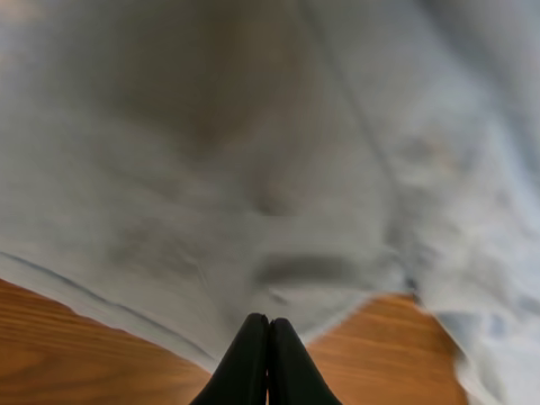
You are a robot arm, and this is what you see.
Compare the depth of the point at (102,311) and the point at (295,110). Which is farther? point at (102,311)
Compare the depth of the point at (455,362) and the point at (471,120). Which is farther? point at (455,362)
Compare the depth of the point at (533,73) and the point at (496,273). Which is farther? point at (496,273)
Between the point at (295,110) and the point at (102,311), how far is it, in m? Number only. 0.102
